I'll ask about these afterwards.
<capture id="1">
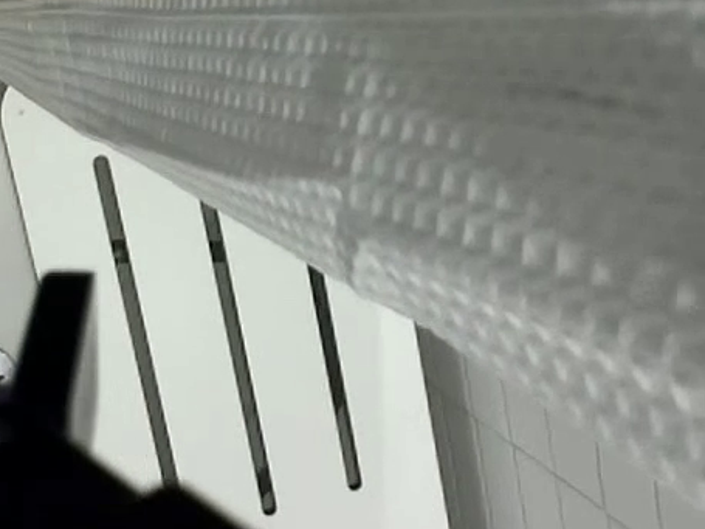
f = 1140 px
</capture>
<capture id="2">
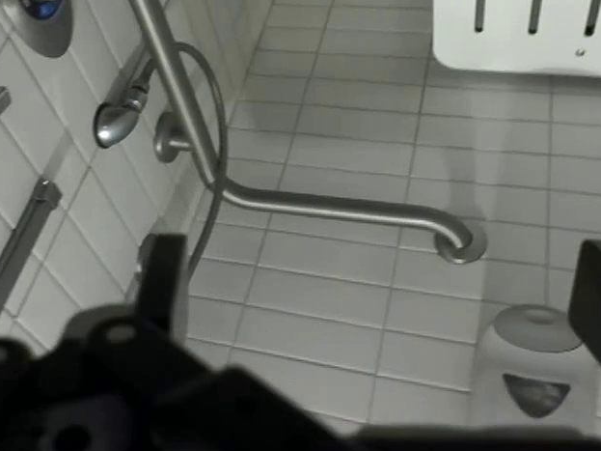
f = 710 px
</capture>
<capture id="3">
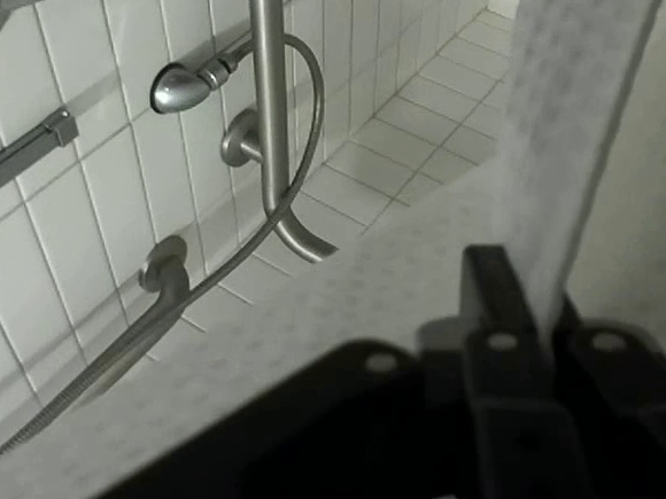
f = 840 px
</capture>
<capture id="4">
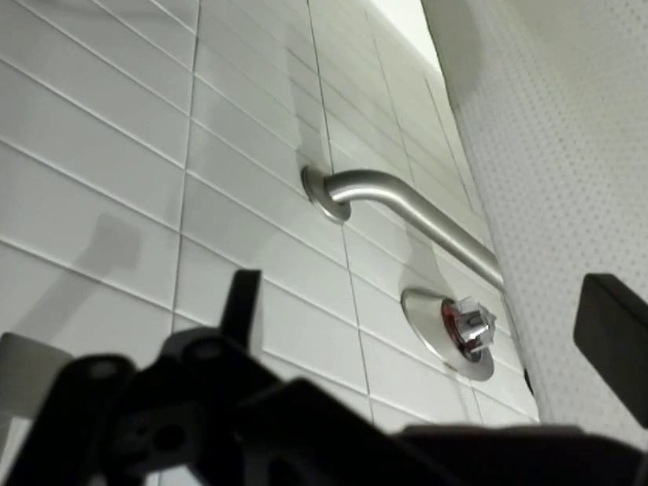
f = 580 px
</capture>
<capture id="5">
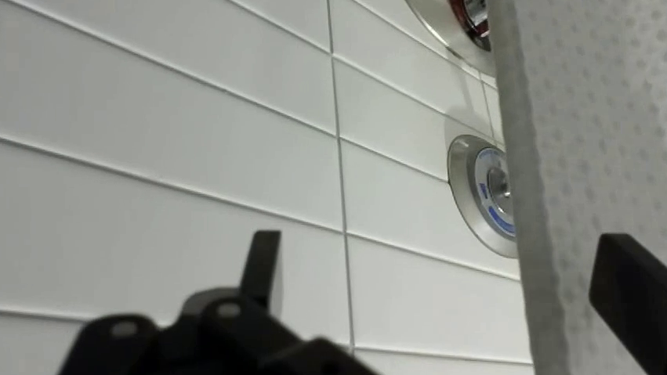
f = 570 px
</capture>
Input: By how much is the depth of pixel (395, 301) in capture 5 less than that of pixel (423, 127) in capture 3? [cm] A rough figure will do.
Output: 102
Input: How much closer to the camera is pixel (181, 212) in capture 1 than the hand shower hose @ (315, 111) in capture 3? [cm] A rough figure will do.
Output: 16
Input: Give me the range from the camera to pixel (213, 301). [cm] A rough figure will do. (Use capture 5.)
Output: 11
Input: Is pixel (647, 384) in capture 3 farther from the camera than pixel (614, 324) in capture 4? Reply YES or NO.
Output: NO
